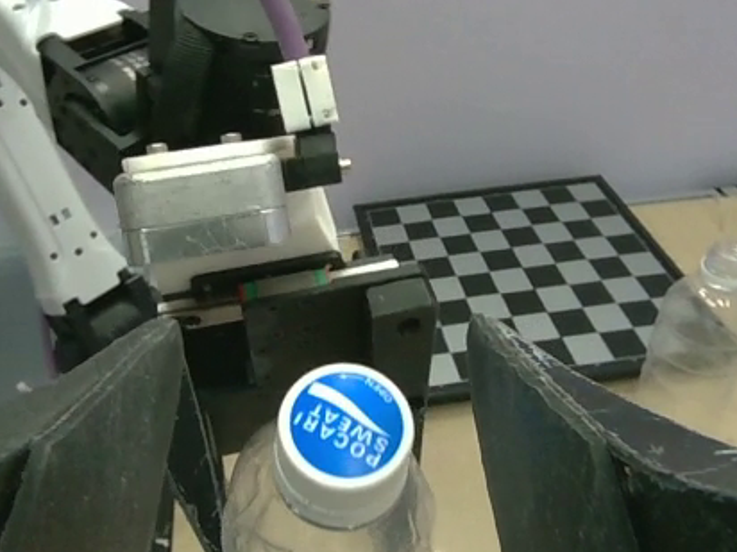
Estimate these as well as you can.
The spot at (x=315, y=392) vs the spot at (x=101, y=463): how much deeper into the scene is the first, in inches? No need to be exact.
Looks like 2 inches.
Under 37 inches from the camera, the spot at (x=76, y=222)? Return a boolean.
true
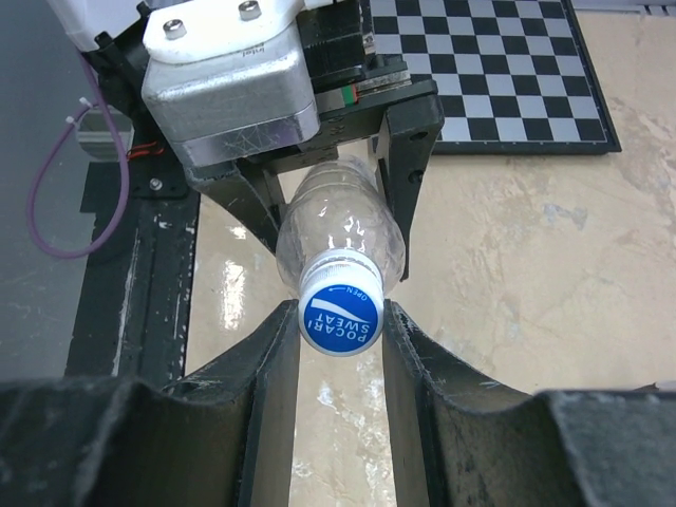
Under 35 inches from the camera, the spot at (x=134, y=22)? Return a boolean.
true
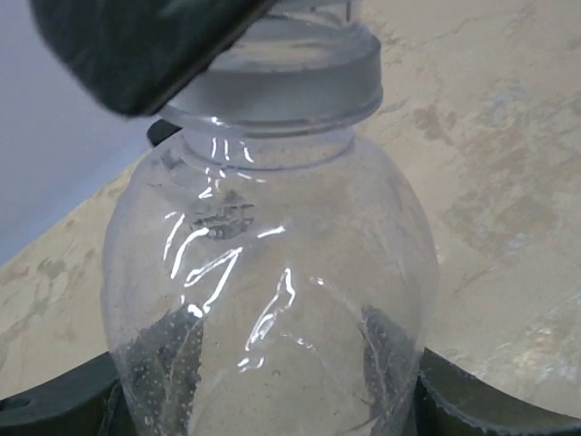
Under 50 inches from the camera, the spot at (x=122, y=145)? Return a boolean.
true
